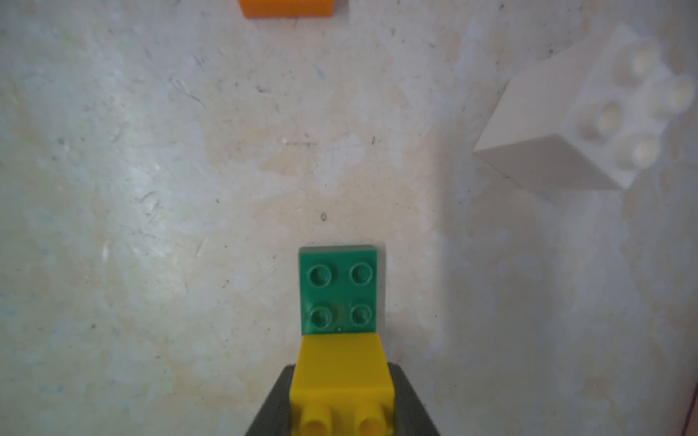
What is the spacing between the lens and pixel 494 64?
9.8cm

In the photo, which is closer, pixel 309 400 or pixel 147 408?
pixel 309 400

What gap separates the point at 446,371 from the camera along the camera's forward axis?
12.2 centimetres

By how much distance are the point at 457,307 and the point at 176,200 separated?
0.421 ft

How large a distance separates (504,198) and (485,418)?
0.110 meters

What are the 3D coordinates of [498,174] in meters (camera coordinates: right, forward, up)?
(0.067, 0.107, 0.021)

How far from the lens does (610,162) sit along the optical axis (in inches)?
2.71

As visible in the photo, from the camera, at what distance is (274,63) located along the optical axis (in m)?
0.089

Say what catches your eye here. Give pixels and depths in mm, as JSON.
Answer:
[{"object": "yellow sloped brick", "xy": [341, 374], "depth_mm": 77}, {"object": "green brick", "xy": [338, 288], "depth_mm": 95}]

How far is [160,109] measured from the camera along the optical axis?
0.087 m

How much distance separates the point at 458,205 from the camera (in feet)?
0.351

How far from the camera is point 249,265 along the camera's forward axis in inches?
3.96

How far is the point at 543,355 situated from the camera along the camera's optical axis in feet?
0.421

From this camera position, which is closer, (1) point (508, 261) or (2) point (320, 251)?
(2) point (320, 251)

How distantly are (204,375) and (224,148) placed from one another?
3.59 inches

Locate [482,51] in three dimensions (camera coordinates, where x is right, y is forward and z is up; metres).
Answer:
(0.055, 0.097, 0.065)

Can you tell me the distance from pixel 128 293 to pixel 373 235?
10.1 centimetres

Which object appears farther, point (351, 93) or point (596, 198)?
point (596, 198)
